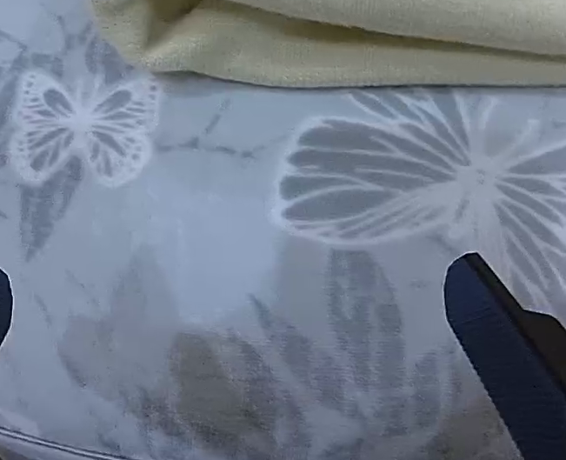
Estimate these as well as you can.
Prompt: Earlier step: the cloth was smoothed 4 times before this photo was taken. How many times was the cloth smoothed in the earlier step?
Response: The cloth was smoothed 4 times.

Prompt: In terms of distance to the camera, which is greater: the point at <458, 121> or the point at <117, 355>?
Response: The point at <458, 121>

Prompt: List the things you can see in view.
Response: There is a folded pale yellow cloth, a patterned pale covering and the dark gripper fingers.

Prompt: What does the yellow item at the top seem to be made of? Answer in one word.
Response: Fabric

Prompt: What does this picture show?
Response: A robot gripper's dark fingers are over a pale blue-grey surface printed with butterflies and leaves, with a folded yellow cloth along the top.

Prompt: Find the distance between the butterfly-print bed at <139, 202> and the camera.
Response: Roughly 19.1 centimeters

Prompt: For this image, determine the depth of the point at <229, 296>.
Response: Roughly 17.9 centimeters

